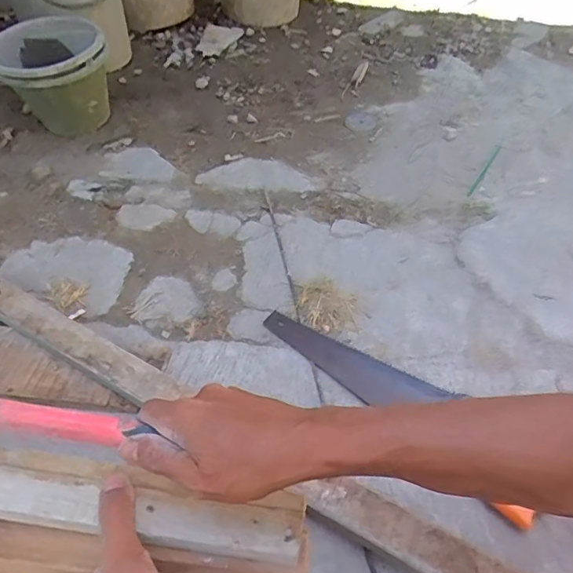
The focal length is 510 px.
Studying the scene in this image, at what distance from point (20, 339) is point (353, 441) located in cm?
66.8

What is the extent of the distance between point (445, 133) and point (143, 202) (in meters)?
0.72

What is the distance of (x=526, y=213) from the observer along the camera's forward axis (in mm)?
1045

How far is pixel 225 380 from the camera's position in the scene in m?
0.80

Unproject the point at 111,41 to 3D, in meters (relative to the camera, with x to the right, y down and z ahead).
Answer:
(-0.441, -0.623, 1.357)

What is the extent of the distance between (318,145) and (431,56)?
0.50 m

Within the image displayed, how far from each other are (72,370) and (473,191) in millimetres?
869

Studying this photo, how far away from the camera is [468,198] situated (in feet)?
3.58

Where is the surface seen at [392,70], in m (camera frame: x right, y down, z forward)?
(0.293, -0.589, 1.389)

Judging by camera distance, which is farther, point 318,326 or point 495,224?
point 495,224

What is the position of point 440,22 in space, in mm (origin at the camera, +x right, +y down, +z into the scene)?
(466, -793, 1523)

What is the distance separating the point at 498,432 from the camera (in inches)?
12.94

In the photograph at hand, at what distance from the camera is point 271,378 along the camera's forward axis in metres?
0.81

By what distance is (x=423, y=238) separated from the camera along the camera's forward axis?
0.99 metres

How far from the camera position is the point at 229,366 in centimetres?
81.7

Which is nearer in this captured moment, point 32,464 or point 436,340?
point 32,464

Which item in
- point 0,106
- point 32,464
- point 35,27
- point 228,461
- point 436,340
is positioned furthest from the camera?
point 0,106

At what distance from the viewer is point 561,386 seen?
774 millimetres

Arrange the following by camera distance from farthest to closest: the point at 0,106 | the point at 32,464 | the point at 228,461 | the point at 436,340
the point at 0,106, the point at 436,340, the point at 32,464, the point at 228,461

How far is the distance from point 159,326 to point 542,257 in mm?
712

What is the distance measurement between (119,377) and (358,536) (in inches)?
15.68

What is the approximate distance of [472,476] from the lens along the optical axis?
330mm
